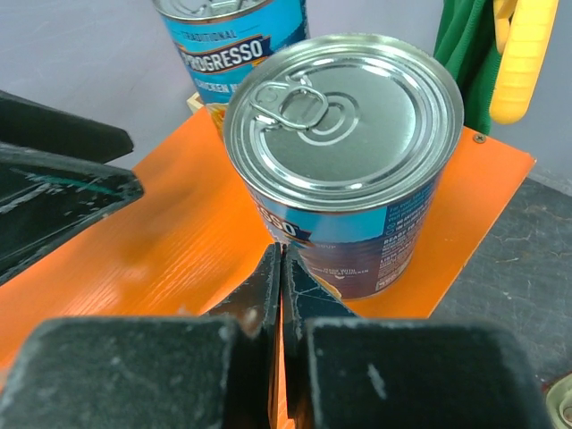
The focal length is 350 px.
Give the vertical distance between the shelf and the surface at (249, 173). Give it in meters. about 0.110 m
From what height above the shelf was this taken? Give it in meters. about 0.206 m
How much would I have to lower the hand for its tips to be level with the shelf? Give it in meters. about 0.068 m
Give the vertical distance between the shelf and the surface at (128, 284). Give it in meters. about 0.000 m
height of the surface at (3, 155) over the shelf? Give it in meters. about 0.123 m
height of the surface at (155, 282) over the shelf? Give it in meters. about 0.000 m
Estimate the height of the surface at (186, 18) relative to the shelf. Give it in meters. about 0.109 m
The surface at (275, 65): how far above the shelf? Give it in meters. about 0.113 m
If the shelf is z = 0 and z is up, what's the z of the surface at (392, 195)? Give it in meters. about 0.110 m
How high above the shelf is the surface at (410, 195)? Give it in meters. about 0.109 m
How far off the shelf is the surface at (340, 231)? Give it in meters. about 0.095 m
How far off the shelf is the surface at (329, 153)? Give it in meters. about 0.110 m
